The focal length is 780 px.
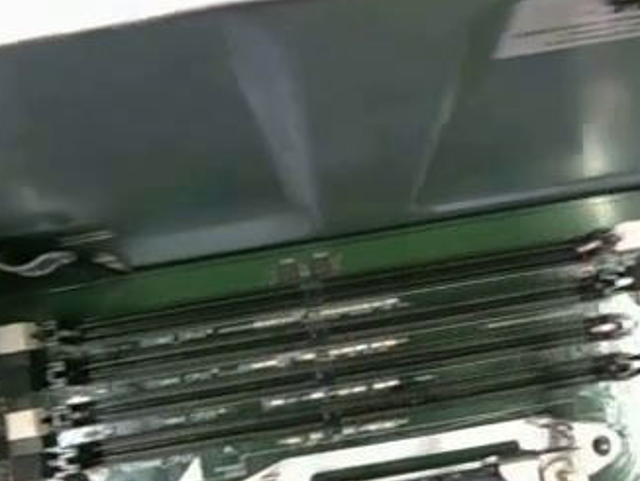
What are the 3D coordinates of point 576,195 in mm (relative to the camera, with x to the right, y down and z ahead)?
(65, -11, 197)

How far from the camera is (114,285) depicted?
0.200 meters

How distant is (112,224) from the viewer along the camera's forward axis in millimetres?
165

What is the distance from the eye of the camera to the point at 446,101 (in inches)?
4.45

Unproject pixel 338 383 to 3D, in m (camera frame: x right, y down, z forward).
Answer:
(0.005, 0.036, 0.193)

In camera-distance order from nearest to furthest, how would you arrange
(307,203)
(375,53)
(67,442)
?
(375,53), (307,203), (67,442)

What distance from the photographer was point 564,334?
0.629 feet

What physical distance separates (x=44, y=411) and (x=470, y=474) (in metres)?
0.102

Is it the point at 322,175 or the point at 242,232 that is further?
the point at 242,232

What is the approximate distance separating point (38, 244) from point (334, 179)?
0.069 m

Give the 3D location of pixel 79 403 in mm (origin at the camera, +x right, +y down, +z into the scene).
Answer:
(-59, 40, 190)

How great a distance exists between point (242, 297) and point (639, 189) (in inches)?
4.14

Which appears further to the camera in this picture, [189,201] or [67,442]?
[67,442]

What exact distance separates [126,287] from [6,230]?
4.7 centimetres

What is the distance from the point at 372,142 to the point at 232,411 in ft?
0.304

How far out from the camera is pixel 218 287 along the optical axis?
19.9cm

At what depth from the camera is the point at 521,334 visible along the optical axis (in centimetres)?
19.3

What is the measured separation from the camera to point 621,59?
0.351 ft

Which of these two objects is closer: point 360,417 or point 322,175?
point 322,175

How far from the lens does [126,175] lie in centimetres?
13.0

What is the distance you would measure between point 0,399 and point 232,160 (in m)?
0.109

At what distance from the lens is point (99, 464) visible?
0.628 feet

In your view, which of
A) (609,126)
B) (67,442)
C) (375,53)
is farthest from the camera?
(67,442)
